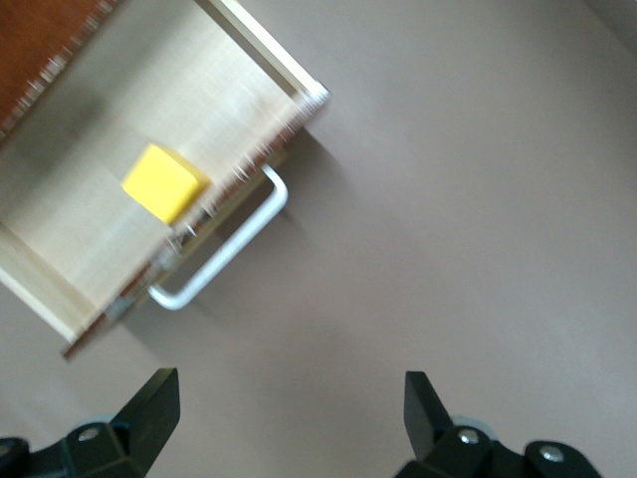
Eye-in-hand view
Along the direction of approach, how far does the drawer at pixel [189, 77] lie ahead of the tips, in m?

In the gripper's forward direction, the gap from the tips to the drawer measures 0.233m.

how much left or right till im lined up with the drawer
Report lengths in m.

Centering the tool tip on the drawer calls for a sideways translation of 0.115m left.

What distance along the pointing axis separates the jaws from the block, in m?

Looking down the gripper's axis, the fingertips are behind the block by 0.186m.

I'm aiming for the white handle: left or right from here?

Compared with the jaws, the white handle is off to the left.

What is the forward (approach-axis) distance from the jaw tips to the white handle, in m?

The remaining forward travel before the fingers are even with the white handle is 0.201m.

The gripper needs to line up with the block; what side-to-side move does that take, in m?

The lateral offset of the block from the gripper fingertips is 0.126m left.

